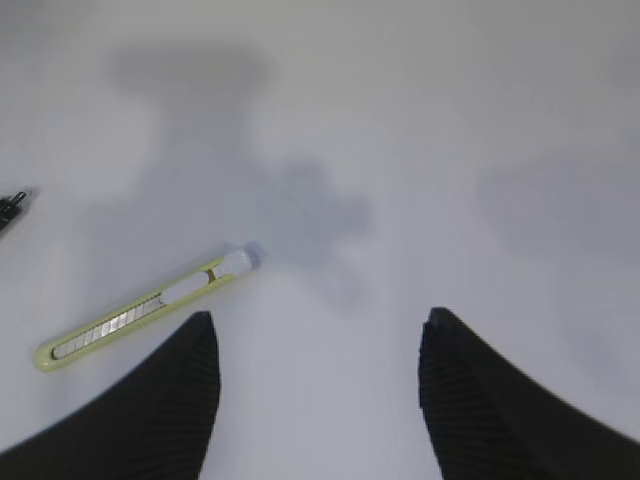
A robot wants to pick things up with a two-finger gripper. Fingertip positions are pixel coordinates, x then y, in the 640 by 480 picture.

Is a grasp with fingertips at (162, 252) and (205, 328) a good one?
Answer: Yes

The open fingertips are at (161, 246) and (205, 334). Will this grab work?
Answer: Yes

